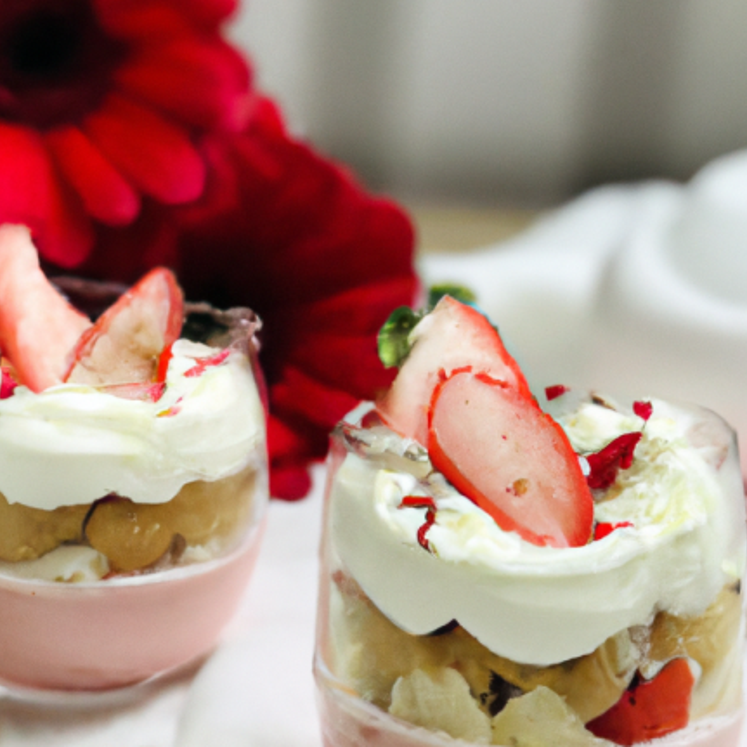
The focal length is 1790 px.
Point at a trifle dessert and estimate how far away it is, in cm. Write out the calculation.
Pixel: (77, 474)
Edge pixels: (70, 688), (84, 283)
Apparent size = sqrt((84 - 70)^2 + (688 - 283)^2) = 405 px
True size ≈ 8.3 cm
Depth = focal length * true size / apparent size = 1790 * 8.3 / 405 = 36.7 cm
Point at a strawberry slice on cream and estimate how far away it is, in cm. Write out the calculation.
Pixel: (510, 460)
Edge pixels: (441, 382), (584, 543)
Apparent size = sqrt((584 - 441)^2 + (543 - 382)^2) = 215 px
True size ≈ 3.9 cm
Depth = focal length * true size / apparent size = 1790 * 3.9 / 215 = 32.5 cm
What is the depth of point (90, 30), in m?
0.439
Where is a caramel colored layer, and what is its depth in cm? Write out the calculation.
Pixel: (506, 678)
Edge pixels: (330, 647), (739, 661)
Apparent size = sqrt((739 - 330)^2 + (661 - 647)^2) = 409 px
True size ≈ 7.2 cm
Depth = focal length * true size / apparent size = 1790 * 7.2 / 409 = 31.5 cm
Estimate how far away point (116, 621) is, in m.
0.369
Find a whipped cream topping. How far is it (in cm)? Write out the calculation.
Pixel: (552, 578)
Edge pixels: (344, 564), (742, 519)
Apparent size = sqrt((742 - 344)^2 + (564 - 519)^2) = 401 px
True size ≈ 7.0 cm
Depth = focal length * true size / apparent size = 1790 * 7.0 / 401 = 31.2 cm
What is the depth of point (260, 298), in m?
0.476
